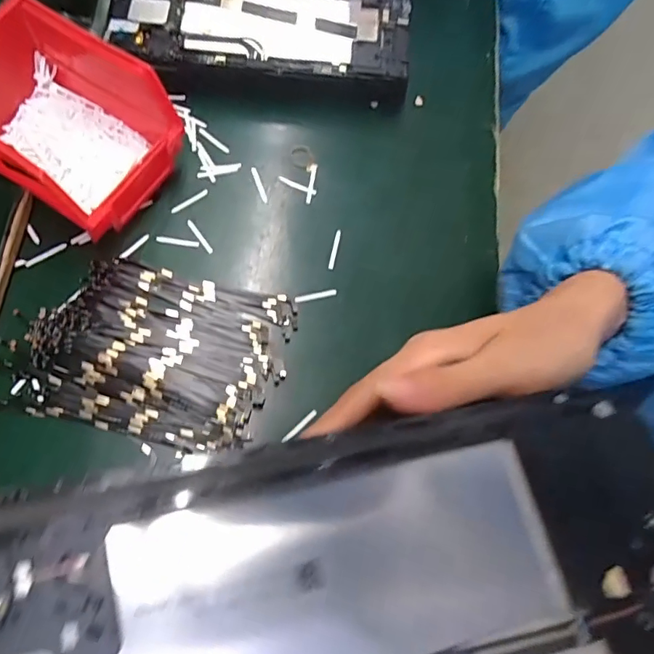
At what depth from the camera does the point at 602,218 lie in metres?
0.27

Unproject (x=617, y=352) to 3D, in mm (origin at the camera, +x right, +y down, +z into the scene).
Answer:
(148, 15, 278)

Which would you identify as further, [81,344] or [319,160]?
[319,160]

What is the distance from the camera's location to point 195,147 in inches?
14.96

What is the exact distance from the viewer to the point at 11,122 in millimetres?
343

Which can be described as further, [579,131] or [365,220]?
[579,131]

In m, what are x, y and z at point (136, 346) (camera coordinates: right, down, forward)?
(-0.130, 0.013, 0.306)

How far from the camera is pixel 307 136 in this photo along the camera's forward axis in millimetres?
400

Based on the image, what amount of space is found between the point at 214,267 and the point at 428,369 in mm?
195

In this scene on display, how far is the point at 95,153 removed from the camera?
34.5cm

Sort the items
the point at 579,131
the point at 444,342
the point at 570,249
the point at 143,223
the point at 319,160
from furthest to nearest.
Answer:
the point at 579,131 → the point at 319,160 → the point at 143,223 → the point at 570,249 → the point at 444,342

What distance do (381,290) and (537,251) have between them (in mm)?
106

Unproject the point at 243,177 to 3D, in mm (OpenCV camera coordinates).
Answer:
(-68, -115, 376)

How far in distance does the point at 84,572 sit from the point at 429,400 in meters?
0.14

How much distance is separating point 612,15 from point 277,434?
72.7cm

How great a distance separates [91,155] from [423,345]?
11.21 inches

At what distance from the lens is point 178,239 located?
0.35 metres

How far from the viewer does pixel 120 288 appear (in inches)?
12.73

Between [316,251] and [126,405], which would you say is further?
[316,251]

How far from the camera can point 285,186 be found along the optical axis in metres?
0.38

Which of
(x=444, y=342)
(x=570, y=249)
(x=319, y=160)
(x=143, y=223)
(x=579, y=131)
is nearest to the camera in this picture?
(x=444, y=342)

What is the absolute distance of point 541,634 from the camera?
0.14 metres

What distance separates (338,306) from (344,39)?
221mm
